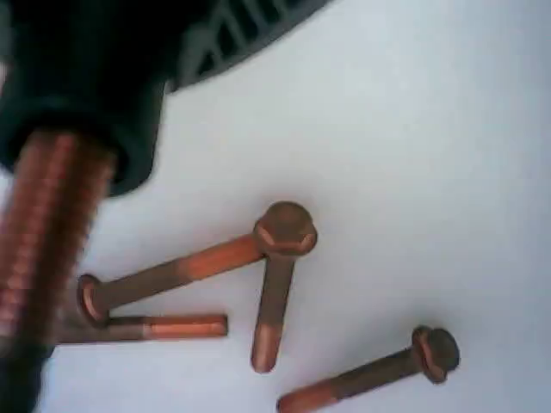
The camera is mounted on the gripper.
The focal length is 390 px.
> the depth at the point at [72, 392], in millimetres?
202 mm
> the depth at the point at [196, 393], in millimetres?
212 mm
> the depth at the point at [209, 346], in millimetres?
215 mm
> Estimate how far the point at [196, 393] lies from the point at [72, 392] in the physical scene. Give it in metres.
0.063 m
